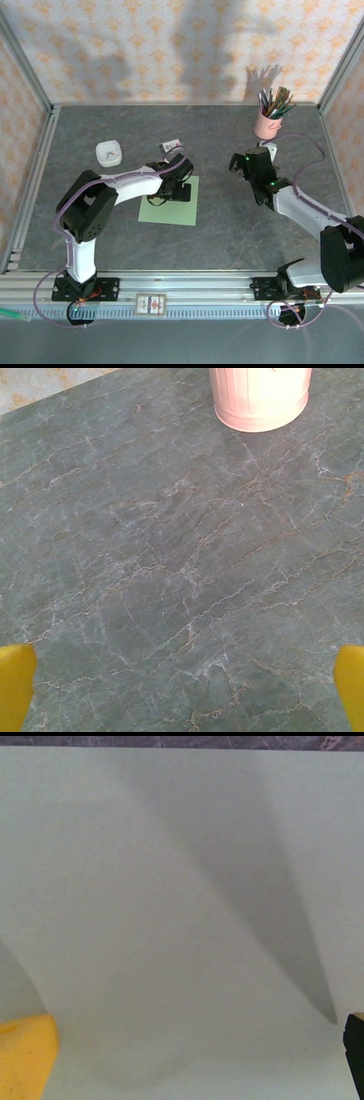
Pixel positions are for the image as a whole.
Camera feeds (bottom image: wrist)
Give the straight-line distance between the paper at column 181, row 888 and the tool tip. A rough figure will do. Around 4 cm
